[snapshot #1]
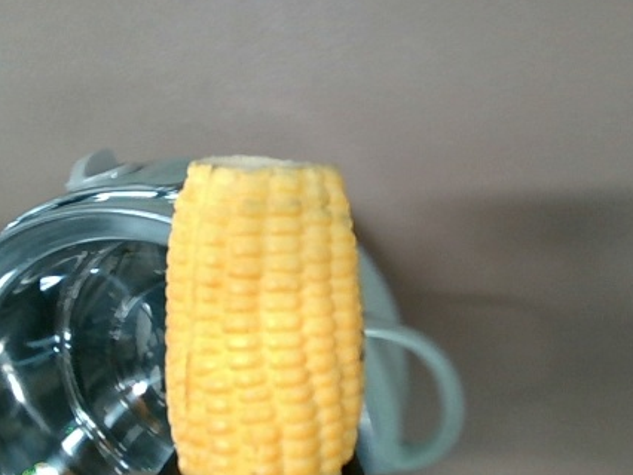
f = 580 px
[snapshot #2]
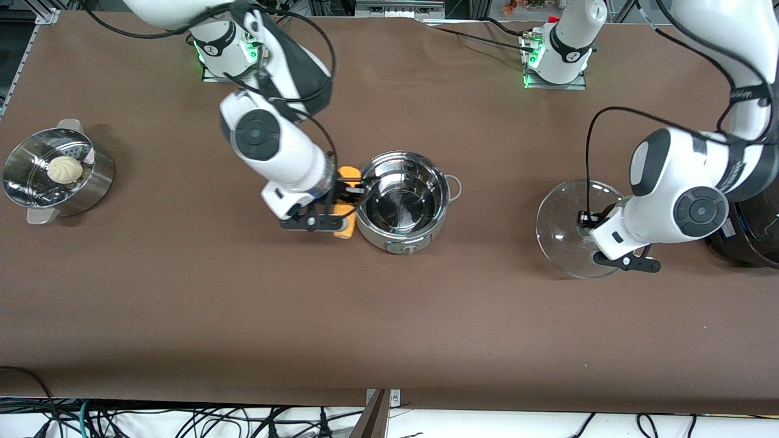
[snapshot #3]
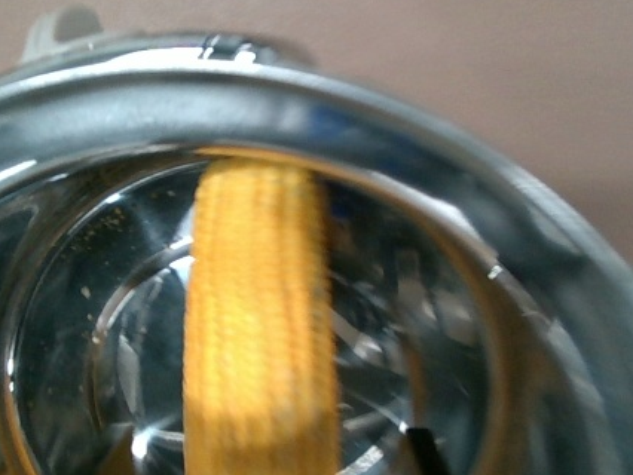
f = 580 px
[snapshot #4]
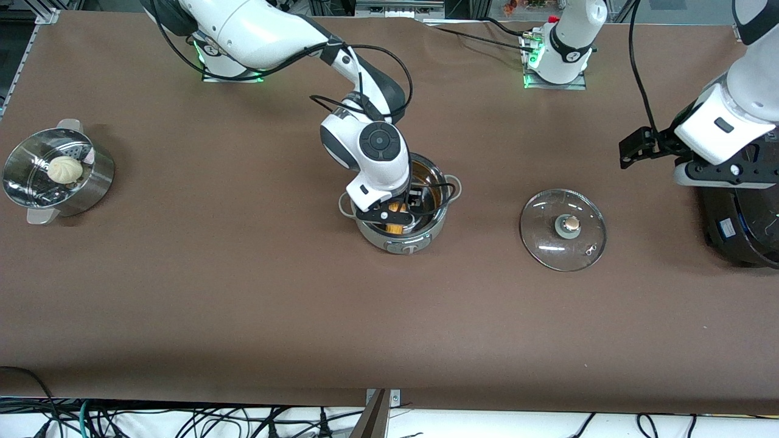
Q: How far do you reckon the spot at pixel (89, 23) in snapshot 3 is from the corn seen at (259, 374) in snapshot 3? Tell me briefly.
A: My estimate is 17.8cm.
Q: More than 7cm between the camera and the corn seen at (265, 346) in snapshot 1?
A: yes
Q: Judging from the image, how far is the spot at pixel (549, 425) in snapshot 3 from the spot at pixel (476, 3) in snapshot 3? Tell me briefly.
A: Close to 16.9cm.
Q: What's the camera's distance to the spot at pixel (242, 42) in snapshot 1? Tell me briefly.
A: It's roughly 35.8cm from the lens.
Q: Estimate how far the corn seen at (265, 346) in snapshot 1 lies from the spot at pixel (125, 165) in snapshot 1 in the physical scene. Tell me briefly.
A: About 27.9cm, straight-line.
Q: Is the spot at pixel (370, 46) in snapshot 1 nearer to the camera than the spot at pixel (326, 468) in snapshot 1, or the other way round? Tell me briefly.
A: The nearer one is the spot at pixel (326, 468) in snapshot 1.
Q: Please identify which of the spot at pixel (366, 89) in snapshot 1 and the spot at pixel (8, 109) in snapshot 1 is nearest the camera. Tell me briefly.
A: It looks like the spot at pixel (366, 89) in snapshot 1 is nearer.
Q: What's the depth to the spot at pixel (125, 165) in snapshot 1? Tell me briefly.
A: Looks like 36.2cm.
